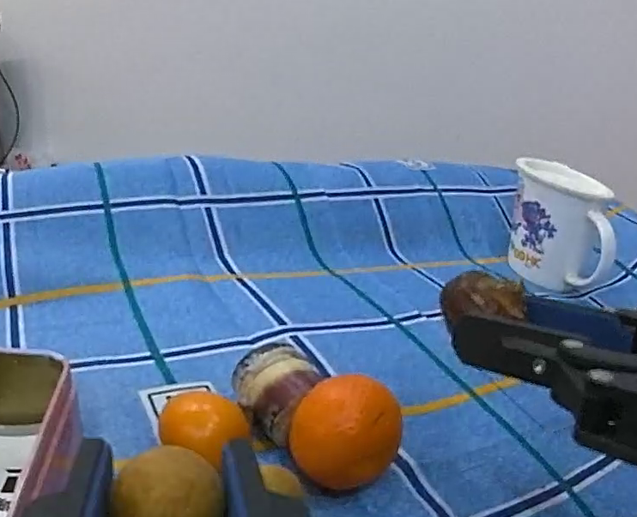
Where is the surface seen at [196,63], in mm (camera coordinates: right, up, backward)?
(-318, 565, -1400)

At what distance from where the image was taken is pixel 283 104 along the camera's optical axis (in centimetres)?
140.3

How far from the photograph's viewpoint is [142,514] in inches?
3.59

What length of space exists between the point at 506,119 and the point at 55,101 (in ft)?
4.48

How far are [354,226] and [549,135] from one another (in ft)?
3.53

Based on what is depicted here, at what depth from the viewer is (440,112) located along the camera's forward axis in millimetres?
1330

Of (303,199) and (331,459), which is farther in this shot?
(303,199)

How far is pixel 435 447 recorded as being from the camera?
232mm

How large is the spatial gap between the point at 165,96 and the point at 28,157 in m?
0.58

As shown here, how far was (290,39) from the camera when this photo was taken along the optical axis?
52.46 inches

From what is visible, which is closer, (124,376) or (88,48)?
(124,376)

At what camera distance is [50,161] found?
158.7 centimetres

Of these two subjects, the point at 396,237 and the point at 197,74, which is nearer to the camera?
the point at 396,237

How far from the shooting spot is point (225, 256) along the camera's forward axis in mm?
388

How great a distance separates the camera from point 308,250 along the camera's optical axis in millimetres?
422

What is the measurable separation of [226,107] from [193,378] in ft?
4.22

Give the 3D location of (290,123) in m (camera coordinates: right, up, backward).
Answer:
(-0.064, 0.372, -1.418)
